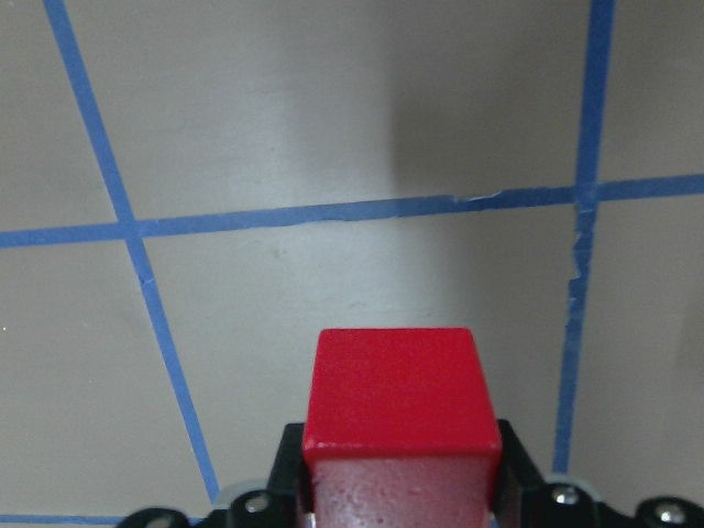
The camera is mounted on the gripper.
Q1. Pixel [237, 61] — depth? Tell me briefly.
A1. From where the picture was taken, pixel [237, 61] is about 23.8 centimeters away.

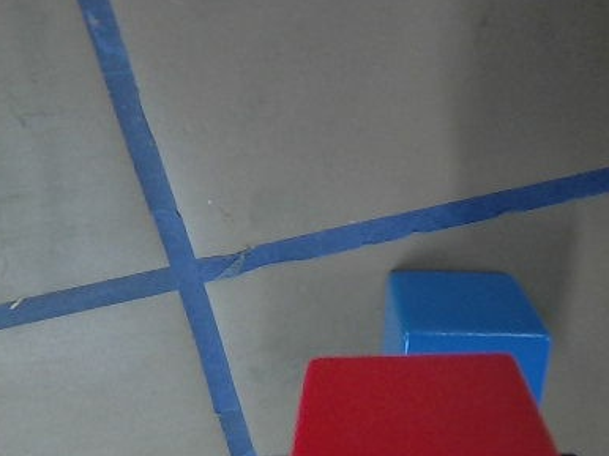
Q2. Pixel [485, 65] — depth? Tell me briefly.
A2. From where the picture was taken, pixel [485, 65] is about 25.1 centimeters away.

